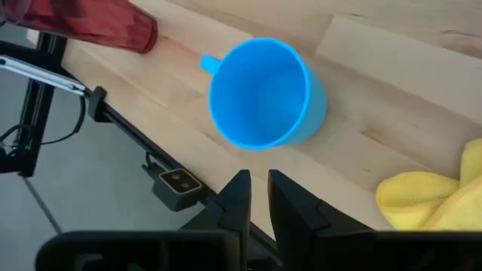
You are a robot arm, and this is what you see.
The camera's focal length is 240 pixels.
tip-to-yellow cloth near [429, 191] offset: right: 148 millimetres; down: 57 millimetres; forward: 78 millimetres
